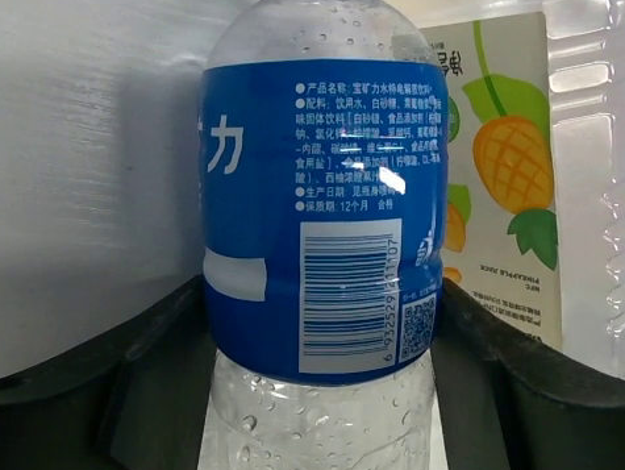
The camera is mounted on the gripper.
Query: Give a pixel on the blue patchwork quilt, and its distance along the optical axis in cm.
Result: Blue patchwork quilt not found.
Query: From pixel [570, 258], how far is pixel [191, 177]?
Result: About 10.7 centimeters.
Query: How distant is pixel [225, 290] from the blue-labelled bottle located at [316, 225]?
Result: About 2.6 centimeters.
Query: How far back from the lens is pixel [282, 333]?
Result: About 10.7 centimeters.
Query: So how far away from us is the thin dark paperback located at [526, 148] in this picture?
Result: No thin dark paperback in this image.
